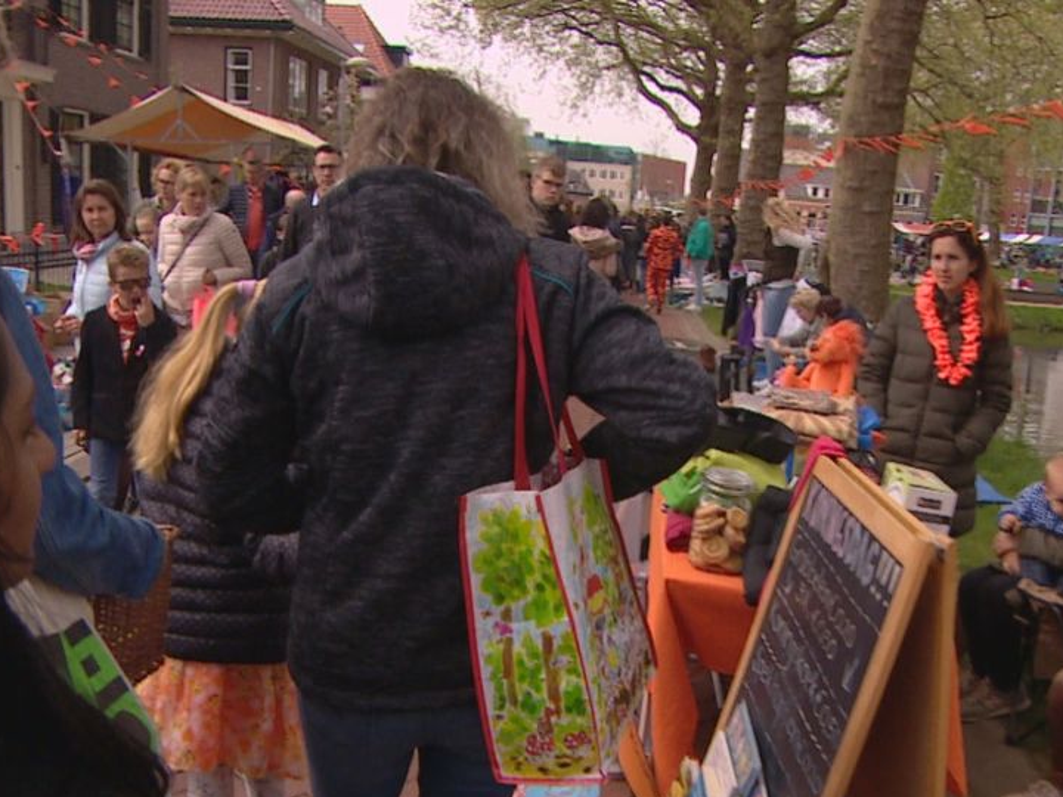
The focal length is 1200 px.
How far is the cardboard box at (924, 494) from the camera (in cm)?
364.1
